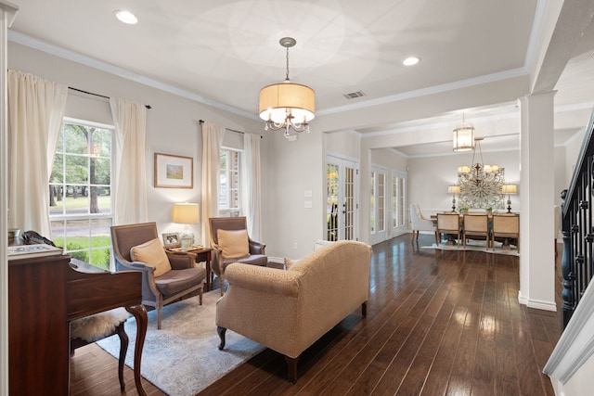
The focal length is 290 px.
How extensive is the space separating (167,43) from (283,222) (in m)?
3.50

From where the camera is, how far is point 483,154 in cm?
956

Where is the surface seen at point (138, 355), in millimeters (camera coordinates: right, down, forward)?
(-1014, 1011, 1862)

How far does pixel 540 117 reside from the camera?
3312 millimetres

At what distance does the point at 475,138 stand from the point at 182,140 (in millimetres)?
5168

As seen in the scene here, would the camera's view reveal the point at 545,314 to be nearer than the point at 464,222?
Yes

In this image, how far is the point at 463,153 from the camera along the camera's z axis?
381 inches

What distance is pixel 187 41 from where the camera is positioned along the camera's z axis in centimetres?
288

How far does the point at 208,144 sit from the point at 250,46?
6.13ft

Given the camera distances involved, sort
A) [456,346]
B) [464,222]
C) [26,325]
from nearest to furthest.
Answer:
[26,325], [456,346], [464,222]

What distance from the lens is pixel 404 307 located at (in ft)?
11.1

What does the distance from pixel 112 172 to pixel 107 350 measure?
2.03 meters

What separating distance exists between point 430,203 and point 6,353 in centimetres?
1099

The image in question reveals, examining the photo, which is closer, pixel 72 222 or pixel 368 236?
pixel 72 222

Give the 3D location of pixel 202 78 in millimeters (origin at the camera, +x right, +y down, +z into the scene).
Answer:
(-1225, -1557, 3779)

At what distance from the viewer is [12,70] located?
8.80 ft

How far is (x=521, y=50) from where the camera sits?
3.03 metres

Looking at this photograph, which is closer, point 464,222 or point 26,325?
point 26,325

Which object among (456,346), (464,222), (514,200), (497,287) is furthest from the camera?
(514,200)

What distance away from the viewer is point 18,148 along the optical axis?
2.71m

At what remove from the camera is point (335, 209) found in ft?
19.9

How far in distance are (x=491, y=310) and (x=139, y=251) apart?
3.92 m

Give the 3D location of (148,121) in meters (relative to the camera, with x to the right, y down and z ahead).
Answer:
(-1.96, -1.01, 3.83)
